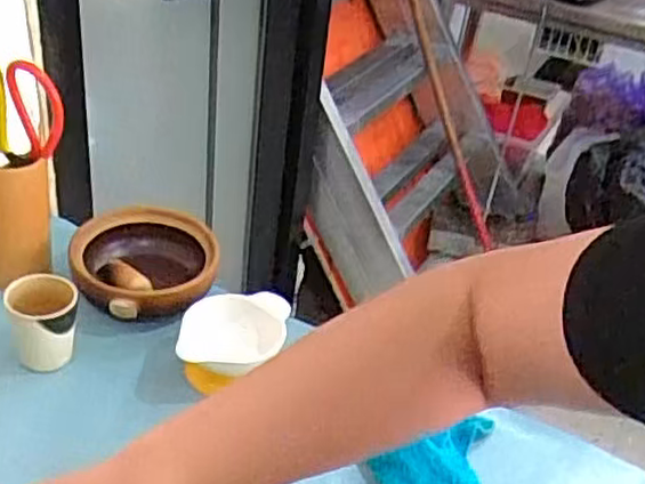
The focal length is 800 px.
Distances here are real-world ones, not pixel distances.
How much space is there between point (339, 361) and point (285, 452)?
5.3 centimetres

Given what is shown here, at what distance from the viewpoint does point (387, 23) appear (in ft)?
7.764

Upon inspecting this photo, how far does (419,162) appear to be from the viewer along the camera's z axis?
2.136 m

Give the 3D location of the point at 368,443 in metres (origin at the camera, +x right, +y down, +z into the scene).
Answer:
(0.023, 0.104, 0.402)

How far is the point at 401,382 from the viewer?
1.311 ft

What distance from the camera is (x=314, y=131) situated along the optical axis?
5.902ft

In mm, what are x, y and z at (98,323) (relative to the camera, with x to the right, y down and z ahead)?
(-248, 91, 862)

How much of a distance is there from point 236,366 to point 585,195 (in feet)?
4.593

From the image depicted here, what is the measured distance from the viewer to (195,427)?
38.1 centimetres

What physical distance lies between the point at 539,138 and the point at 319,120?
98.1 centimetres

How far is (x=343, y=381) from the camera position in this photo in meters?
0.398

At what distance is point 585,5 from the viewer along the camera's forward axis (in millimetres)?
2282

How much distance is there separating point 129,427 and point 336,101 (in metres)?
1.217

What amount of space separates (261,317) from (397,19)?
1767 mm

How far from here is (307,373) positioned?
1.310ft

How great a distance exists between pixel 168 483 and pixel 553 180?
2.160m

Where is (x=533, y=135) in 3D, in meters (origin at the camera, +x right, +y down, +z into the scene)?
(0.634, -0.314, 2.504)

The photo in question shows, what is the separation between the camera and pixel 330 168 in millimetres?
1859
